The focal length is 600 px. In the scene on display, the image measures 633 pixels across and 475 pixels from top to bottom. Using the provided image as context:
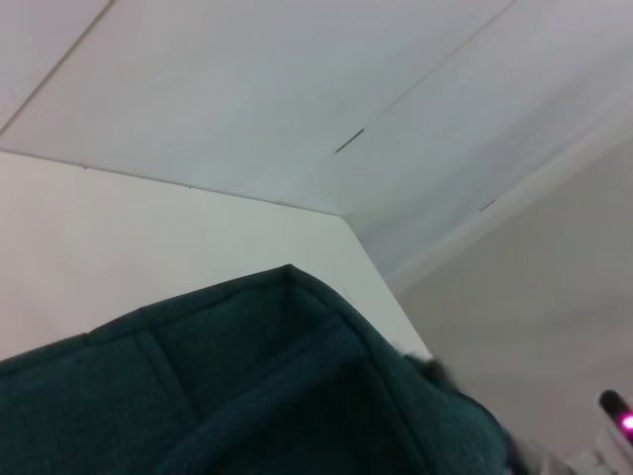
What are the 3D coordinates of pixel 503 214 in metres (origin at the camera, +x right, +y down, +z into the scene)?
(0.461, -0.062, 1.443)

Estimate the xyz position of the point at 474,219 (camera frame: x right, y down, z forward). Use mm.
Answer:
(364, -47, 1341)

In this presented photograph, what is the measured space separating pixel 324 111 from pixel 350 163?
6.13 inches

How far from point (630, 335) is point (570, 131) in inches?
23.30

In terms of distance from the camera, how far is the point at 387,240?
1.148 meters

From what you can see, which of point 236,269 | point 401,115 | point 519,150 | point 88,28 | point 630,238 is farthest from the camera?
point 630,238

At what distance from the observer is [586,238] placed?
145.0 centimetres

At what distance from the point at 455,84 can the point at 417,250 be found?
2.238 feet

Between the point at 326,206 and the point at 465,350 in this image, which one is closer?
the point at 326,206

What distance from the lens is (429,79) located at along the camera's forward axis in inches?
25.85

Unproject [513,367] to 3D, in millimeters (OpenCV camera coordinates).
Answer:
(508, 318, 1516)

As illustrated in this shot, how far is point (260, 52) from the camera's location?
472 mm

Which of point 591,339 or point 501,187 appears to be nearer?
point 501,187

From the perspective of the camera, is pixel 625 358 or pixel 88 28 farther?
pixel 625 358

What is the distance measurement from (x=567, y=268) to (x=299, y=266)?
39.44 inches

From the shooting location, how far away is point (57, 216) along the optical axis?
0.429 metres

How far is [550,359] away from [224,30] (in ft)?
4.312

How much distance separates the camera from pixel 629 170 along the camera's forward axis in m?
1.410

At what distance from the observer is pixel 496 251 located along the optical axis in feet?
5.021

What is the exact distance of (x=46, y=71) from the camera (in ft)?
1.260

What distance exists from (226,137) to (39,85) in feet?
0.631

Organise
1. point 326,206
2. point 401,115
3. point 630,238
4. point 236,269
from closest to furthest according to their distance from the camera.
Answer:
1. point 236,269
2. point 401,115
3. point 326,206
4. point 630,238

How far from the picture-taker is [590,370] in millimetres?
1454
